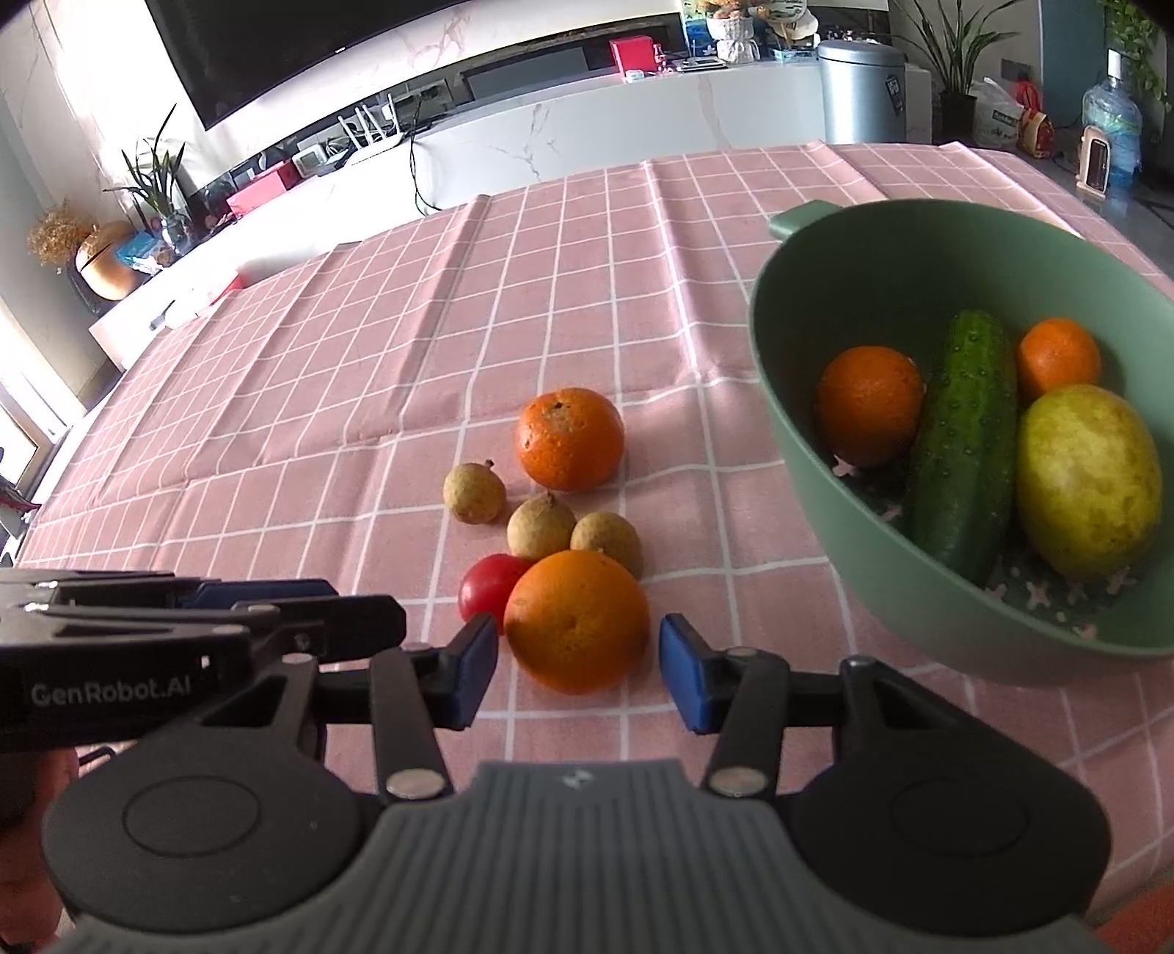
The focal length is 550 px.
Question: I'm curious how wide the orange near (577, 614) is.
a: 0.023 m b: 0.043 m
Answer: b: 0.043 m

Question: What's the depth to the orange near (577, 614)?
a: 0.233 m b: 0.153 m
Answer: b: 0.153 m

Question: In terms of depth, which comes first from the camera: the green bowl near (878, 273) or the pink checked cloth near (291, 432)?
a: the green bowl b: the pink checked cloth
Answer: a: the green bowl

